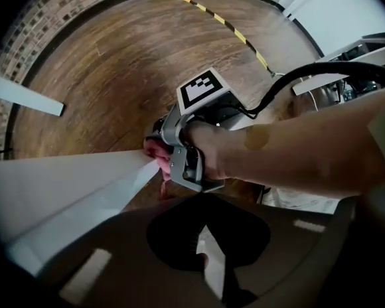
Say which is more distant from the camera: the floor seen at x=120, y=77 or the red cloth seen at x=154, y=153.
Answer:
Probably the floor.
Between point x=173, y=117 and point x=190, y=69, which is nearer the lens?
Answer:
Point x=173, y=117 is closest.
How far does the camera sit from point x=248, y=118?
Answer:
Roughly 31.7 cm from the viewpoint.
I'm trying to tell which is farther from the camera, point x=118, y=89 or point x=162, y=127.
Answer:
It would be point x=118, y=89.
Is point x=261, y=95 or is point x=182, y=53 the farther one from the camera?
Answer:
Point x=261, y=95 lies farther out.
